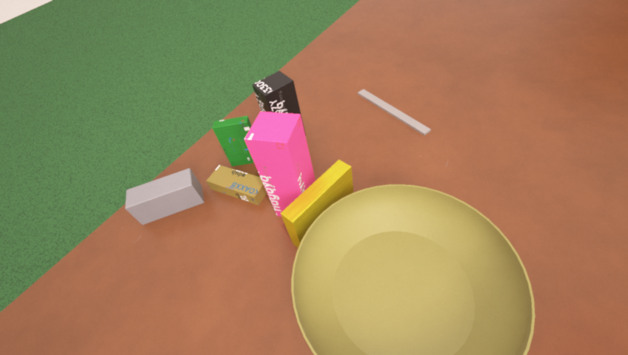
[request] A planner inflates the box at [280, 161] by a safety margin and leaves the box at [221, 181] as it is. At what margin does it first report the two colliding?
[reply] Around 2.2 centimetres
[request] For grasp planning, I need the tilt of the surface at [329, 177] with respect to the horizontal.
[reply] Around 0°
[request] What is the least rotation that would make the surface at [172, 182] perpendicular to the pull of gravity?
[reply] Around 0°
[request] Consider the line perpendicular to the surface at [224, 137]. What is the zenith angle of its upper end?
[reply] Around 90°
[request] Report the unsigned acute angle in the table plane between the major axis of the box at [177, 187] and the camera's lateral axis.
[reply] Around 19°
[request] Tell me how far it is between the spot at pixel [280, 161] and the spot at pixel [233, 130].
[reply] Around 12.0 centimetres
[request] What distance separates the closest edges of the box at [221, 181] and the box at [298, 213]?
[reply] Around 6.6 centimetres
